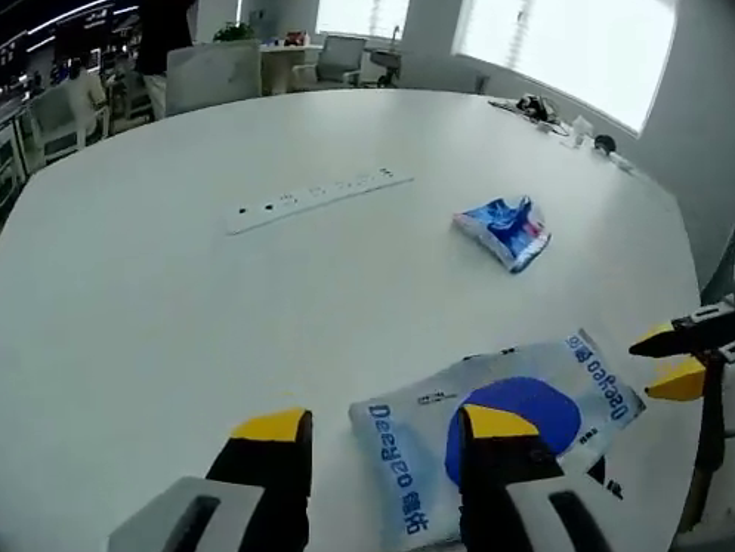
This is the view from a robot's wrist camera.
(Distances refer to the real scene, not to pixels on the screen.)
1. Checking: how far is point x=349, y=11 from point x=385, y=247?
409 cm
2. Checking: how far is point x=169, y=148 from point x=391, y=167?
43 cm
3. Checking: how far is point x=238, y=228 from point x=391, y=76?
290 cm
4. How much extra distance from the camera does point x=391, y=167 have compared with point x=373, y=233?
13 cm
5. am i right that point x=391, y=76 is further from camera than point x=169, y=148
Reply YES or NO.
YES
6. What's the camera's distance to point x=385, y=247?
34 cm
